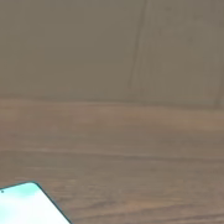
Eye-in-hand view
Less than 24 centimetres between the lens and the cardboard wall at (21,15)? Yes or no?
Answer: no
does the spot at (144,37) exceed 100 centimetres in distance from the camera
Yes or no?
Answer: no
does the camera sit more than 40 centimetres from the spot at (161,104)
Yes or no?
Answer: yes
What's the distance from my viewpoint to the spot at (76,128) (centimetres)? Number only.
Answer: 53.8
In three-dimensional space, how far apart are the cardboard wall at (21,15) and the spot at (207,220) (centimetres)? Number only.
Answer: 35.9
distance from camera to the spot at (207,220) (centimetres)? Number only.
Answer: 39.9
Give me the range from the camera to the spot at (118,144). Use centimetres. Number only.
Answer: 51.5
